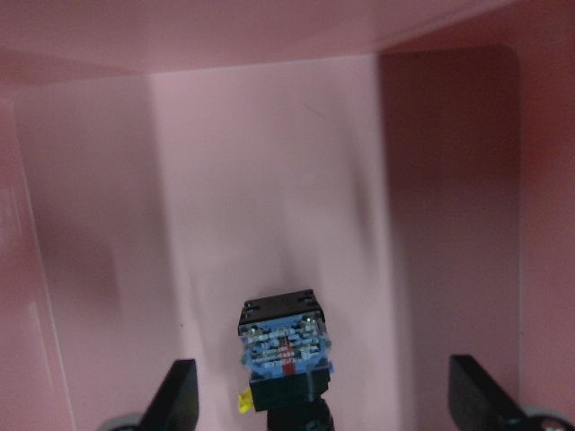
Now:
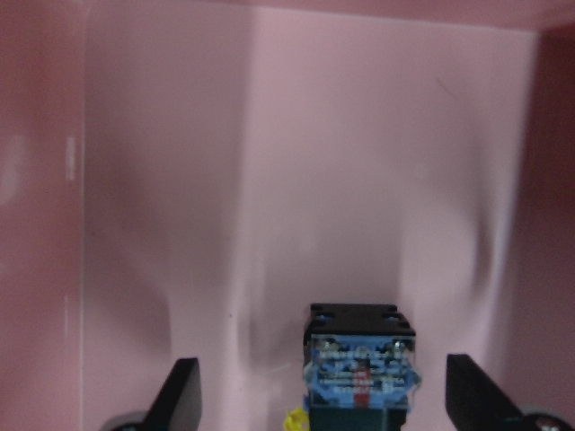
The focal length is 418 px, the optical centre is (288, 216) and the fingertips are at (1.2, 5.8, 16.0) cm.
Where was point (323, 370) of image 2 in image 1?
[254, 352]
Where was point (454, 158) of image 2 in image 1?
[332, 164]
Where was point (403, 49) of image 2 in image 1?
[275, 86]
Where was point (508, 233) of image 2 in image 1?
[385, 215]
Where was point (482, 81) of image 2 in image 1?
[340, 99]
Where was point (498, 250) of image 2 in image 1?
[379, 229]
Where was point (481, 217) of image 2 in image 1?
[361, 207]
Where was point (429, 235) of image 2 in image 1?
[325, 229]
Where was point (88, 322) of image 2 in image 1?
[62, 343]
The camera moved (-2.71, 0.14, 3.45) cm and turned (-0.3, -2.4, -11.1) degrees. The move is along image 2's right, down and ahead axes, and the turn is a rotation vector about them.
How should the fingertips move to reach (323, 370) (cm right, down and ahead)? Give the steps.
Match in image 1: (254, 352)
Lens distortion: small
Corrected for the turn = (254, 352) rotated by (0.3, 2.4, 11.1) degrees = (246, 342)
Shift in x = 246 − 323 = -77 px
Pixels from centre = 246 − 288 = -42 px
Depth = (focal length × move right − pixels from centre × move ahead) ÷ shift = (418 × (-2.71) − (-42) × 3.45) ÷ (-77) = (-1132.78 − (-144.9)) ÷ (-77) = -987.88 ÷ (-77) = 12.8 cm
Right of the camera = (x − centre x) × depth ÷ focal length = (323 − 288) × 12.8 ÷ 418 = 1.1 cm
Down from the camera = (y − centre y) × depth ÷ focal length = (370 − 216) × 12.8 ÷ 418 = 4.7 cm
From the fingertips = (right, down, depth) − fingertips = (1.1, 4.7, 12.8) − (1.2, 5.8, 16.0) = (-0.1, -1.1, -3.2) cm
Is that point where the fingertips would close? maybe
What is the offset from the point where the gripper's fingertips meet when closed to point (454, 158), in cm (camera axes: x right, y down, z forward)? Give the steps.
Match in image 1: (332, 164)
Lens distortion: small
Corrected for the turn = (332, 164) rotated by (0.3, 2.4, 11.1) degrees = (359, 173)
Shift in x = 359 − 454 = -95 px
Pixels from centre = 359 − 288 = 71 px
Depth = (focal length × move right − pixels from centre × move ahead) ÷ shift = (418 × (-2.71) − 71 × 3.45) ÷ (-95) = (-1132.78 − 244.95) ÷ (-95) = -1377.73 ÷ (-95) = 14.5 cm
Right of the camera = (x − centre x) × depth ÷ focal length = (454 − 288) × 14.5 ÷ 418 = 5.8 cm
Down from the camera = (y − centre y) × depth ÷ focal length = (158 − 216) × 14.5 ÷ 418 = -2.0 cm
From the fingertips = (right, down, depth) − fingertips = (5.8, -2.0, 14.5) − (1.2, 5.8, 16.0) = (4.6, -7.8, -1.5) cm
Is that point where the fingertips would close? no
